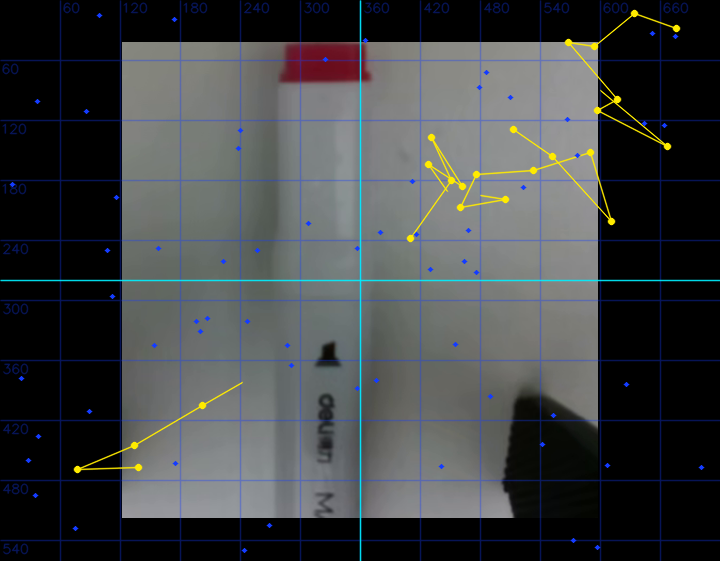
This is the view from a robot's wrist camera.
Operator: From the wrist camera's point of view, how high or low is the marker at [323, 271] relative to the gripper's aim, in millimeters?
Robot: up by 37mm
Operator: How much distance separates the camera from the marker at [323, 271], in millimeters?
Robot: 98mm
